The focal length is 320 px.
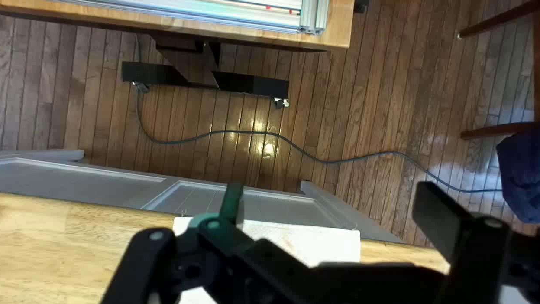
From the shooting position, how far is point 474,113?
4.843 ft

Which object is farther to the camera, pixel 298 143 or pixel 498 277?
pixel 298 143

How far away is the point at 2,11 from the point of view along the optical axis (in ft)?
1.70

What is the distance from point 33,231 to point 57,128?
1.06 metres

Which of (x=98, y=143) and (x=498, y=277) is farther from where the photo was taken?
(x=98, y=143)

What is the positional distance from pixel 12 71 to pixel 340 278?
1.63 m

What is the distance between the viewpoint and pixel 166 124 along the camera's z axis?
134.1 centimetres

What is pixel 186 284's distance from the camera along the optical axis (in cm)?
11.4

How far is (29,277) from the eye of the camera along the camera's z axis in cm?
43.2

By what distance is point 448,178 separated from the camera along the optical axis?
1.48 metres

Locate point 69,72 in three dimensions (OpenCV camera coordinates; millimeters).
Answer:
(-812, -323, 1293)

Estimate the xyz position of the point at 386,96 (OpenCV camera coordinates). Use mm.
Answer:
(520, -250, 1424)

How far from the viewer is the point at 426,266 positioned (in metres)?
0.46

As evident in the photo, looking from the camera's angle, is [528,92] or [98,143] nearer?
[98,143]

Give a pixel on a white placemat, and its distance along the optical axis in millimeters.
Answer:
(324, 243), 458 millimeters

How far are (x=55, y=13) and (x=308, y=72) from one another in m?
1.04

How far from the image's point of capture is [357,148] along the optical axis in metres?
1.43

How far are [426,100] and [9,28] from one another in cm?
177.5
